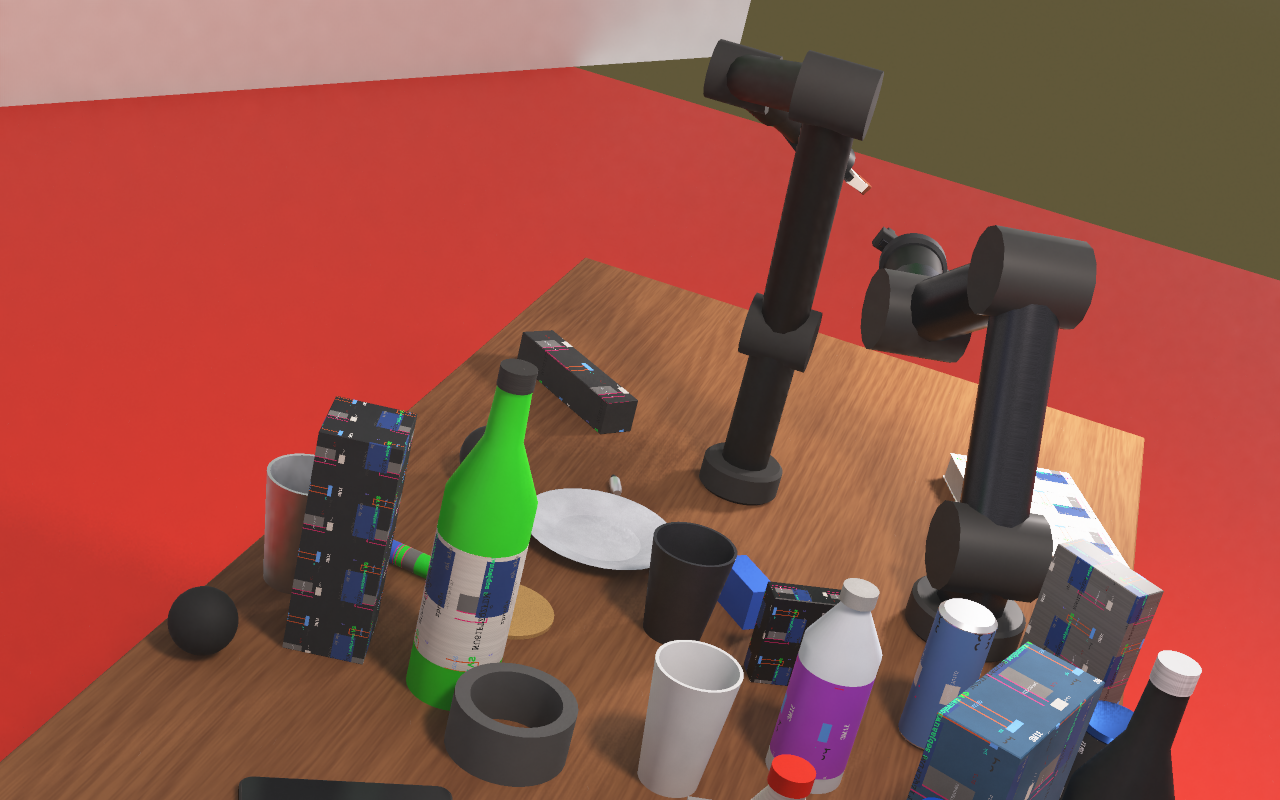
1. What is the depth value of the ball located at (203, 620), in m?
1.4
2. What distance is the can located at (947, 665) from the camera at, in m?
1.5
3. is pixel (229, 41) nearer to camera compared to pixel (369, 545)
No.
